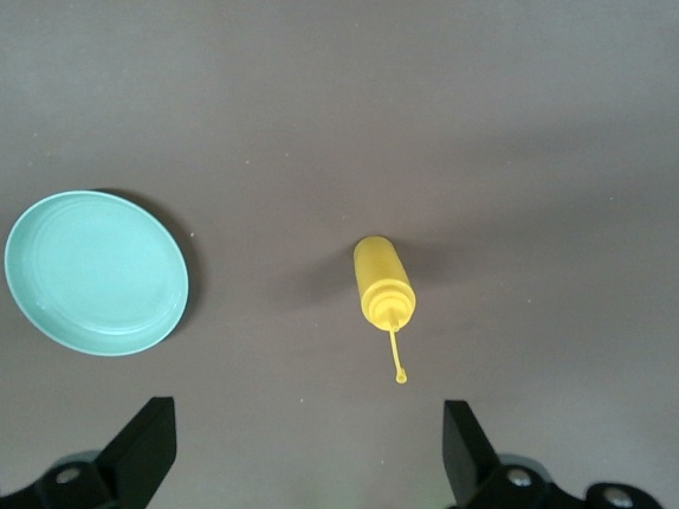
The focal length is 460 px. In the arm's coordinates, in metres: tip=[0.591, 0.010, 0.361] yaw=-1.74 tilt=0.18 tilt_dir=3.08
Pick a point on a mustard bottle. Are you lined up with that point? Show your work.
Mustard bottle: at (383, 283)
Going straight down, the gripper lands at: (323, 201)
Error right in the picture ≈ 0.052 m
Error up in the picture ≈ -0.045 m
Picture right, in the arm's axes = (cos(yaw), sin(yaw)) = (cos(-1.74), sin(-1.74)) = (-0.168, -0.986)
Picture up, in the arm's axes = (-sin(yaw), cos(yaw)) = (0.986, -0.168)
Move = error right × picture right + error up × picture up = 0.052 × (-0.168, -0.986) + (-0.045) × (0.986, -0.168) = (-0.053, -0.044) m
Target = tip + move = (0.591, 0.010) + (-0.053, -0.044) = (0.538, -0.034) m
Distance to move = √((-0.053)² + (-0.044)²) = 0.069 m
Lined up (within 0.02 m)? 0.069 ≥ 0.02, so no
